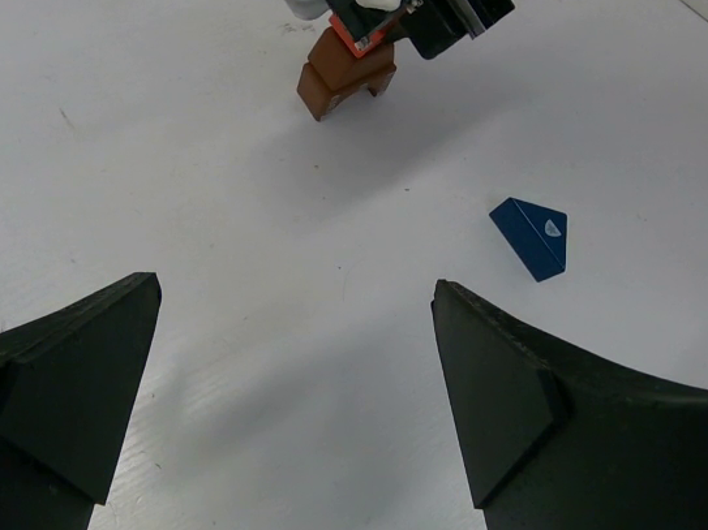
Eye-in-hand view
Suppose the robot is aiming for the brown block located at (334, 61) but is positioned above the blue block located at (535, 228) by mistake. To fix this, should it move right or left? Left
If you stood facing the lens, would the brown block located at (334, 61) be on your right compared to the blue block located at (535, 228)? Yes
